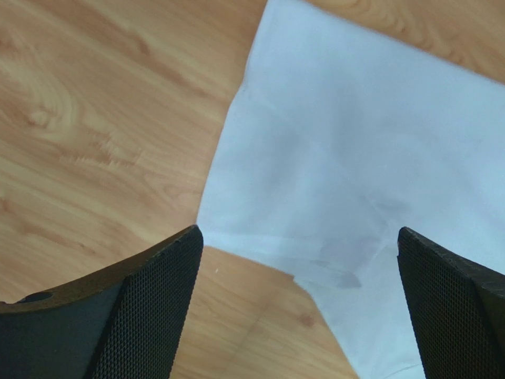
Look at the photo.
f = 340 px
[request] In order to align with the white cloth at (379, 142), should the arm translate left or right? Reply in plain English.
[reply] Relative to the gripper, the white cloth at (379, 142) is on the right.
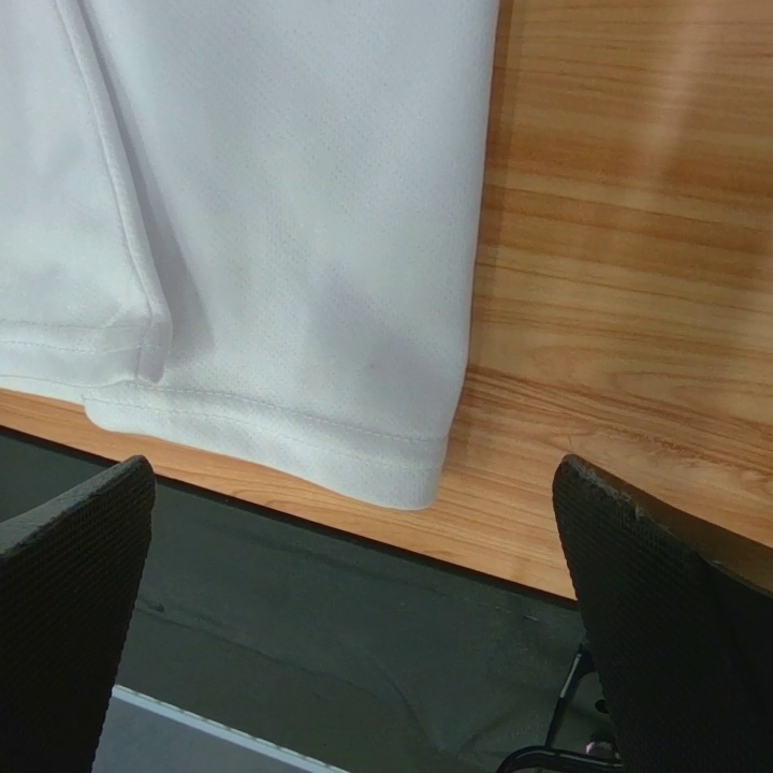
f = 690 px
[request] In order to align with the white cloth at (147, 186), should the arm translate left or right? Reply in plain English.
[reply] Relative to the gripper, the white cloth is on the left.
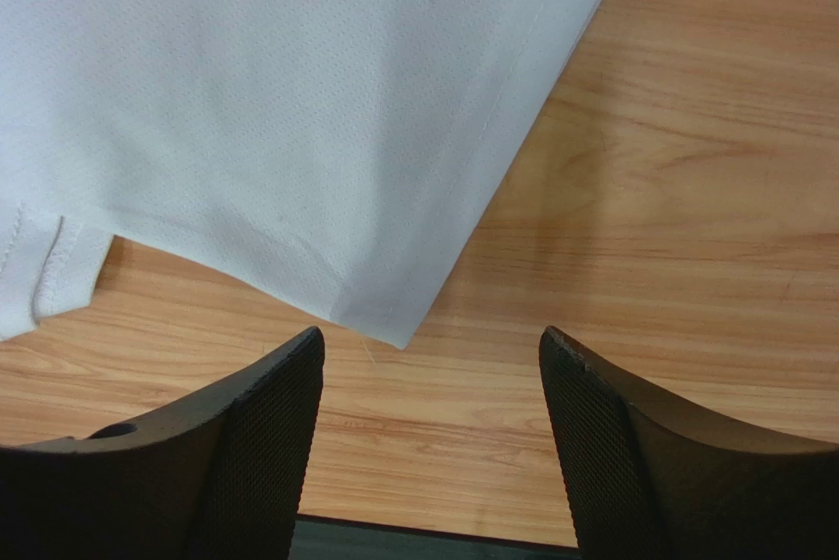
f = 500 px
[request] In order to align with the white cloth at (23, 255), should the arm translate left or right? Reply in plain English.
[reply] Relative to the gripper, the white cloth at (23, 255) is on the left.
